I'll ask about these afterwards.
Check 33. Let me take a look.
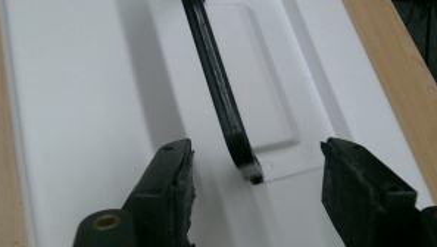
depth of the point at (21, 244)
About 0.228 meters.
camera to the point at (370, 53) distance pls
About 0.380 meters.
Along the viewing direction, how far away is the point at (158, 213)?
About 0.069 meters.
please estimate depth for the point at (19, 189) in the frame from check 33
About 0.242 meters.
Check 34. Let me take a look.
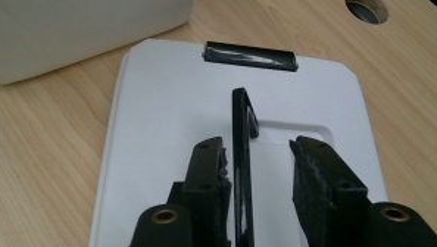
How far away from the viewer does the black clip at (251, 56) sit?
About 0.231 meters.
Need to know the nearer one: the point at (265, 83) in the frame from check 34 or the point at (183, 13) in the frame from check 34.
The point at (265, 83) in the frame from check 34.
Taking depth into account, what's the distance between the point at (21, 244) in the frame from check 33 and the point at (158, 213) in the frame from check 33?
About 0.215 meters.
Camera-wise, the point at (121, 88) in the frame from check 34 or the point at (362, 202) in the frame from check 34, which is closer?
The point at (362, 202) in the frame from check 34.
